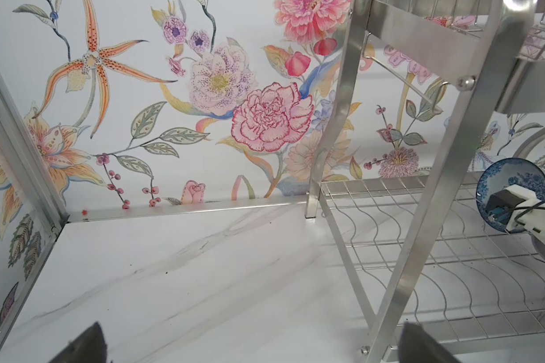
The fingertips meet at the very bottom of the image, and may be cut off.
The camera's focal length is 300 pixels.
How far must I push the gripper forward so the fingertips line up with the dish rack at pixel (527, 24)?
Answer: The dish rack at pixel (527, 24): 4.3 inches.
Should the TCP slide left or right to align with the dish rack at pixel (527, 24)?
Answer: Right for the dish rack at pixel (527, 24).
